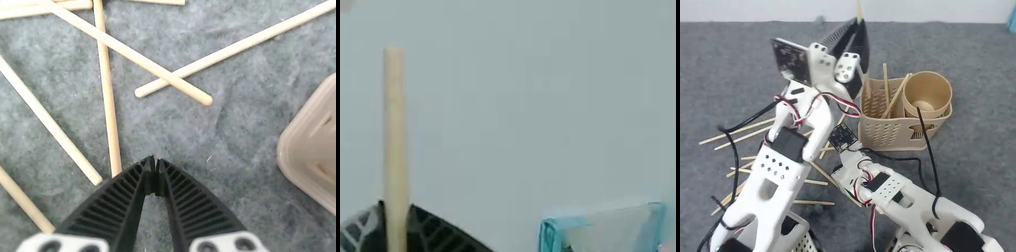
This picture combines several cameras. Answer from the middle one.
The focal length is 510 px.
The straight-line distance between the surface at x=508, y=117 and the surface at x=495, y=62 is 63 mm.
Judging by eye, the surface at x=566, y=106 is 574 mm from the camera.
The distance from the camera to the surface at x=548, y=173 is 590 mm.
The surface at x=470, y=132 and the surface at x=548, y=173 sit about 127 mm from each other.
The straight-line distance between the surface at x=574, y=59 and the surface at x=566, y=106 is 51 mm.
